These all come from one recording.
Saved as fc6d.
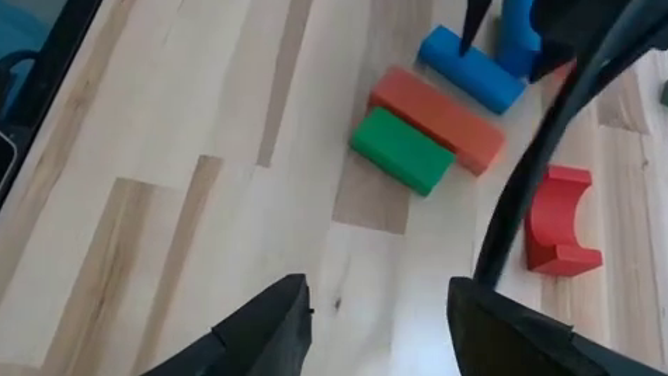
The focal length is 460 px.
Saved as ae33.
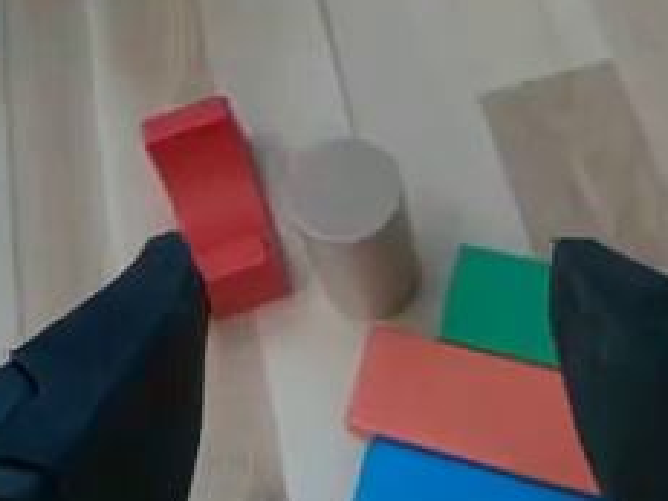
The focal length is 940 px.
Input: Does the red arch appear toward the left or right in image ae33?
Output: left
